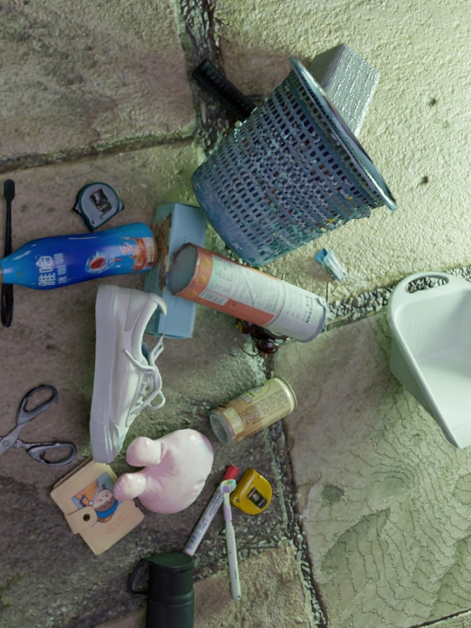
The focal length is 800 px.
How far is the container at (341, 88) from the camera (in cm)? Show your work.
Edge pixels: (310, 60), (360, 131)
Real size across the line of sight ≈ 12.3 cm
Size in pixels = √((360 - 310)² + (131 - 60)²) = 87 px
Depth = focal length · real size / size in pixels = 800 · 12.3 / 87 = 113.1 cm
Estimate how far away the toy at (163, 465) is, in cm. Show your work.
Edge pixels: (119, 476), (208, 476)
Real size across the line of sight ≈ 11.8 cm
Size in pixels = 208 - 119 = 89 px
Depth = focal length · real size / size in pixels = 800 · 11.8 / 89 = 106.1 cm
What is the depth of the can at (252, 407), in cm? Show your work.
Edge pixels: (213, 432), (292, 388)
Real size across the line of sight ≈ 12.8 cm
Size in pixels = √((292 - 213)² + (432 - 388)²) = 90 px
Depth = focal length · real size / size in pixels = 800 · 12.8 / 90 = 113.8 cm
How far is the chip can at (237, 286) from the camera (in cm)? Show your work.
Edge pixels: (170, 264), (324, 324)
Real size across the line of sight ≈ 21.3 cm
Size in pixels = √((324 - 170)² + (324 - 264)²) = 165 px
Depth = focal length · real size / size in pixels = 800 · 21.3 / 165 = 103.3 cm
